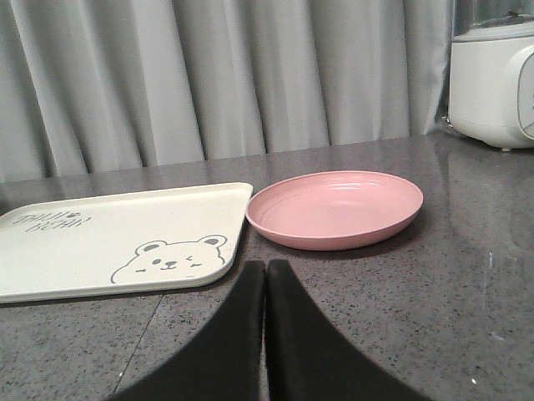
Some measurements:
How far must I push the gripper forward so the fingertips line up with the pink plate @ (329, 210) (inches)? Something like 13.8 in.
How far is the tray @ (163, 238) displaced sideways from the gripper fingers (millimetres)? Approximately 118 mm to the left.
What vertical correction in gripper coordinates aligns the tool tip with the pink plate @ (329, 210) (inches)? Move 5.3 in down.
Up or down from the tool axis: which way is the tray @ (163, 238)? Move down.
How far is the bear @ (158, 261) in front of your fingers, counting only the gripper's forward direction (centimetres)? That'd be 27.8 cm.
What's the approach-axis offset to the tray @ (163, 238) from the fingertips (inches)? 13.2 in more.
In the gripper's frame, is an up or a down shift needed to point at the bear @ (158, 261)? The gripper should go down.
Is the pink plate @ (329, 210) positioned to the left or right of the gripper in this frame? Looks like right.
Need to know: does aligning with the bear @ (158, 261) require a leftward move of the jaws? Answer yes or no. yes
